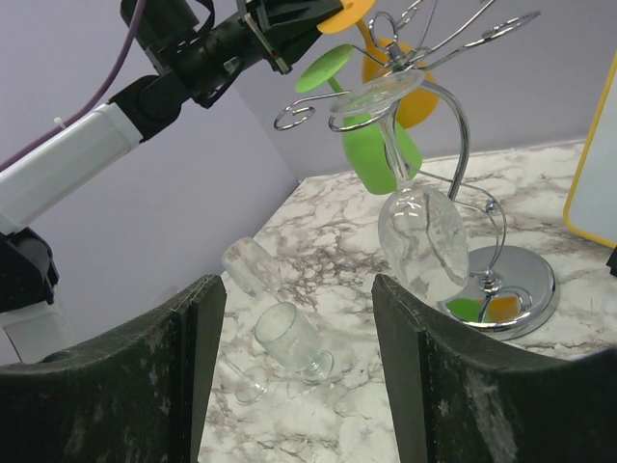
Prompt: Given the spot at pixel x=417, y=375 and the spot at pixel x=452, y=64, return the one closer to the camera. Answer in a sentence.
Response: The spot at pixel x=417, y=375 sits closer.

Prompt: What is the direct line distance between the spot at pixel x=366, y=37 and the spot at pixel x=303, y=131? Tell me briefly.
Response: Just about 0.64 m.

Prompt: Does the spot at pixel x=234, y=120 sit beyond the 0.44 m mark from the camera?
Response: Yes.

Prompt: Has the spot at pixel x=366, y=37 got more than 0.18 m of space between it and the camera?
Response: Yes.

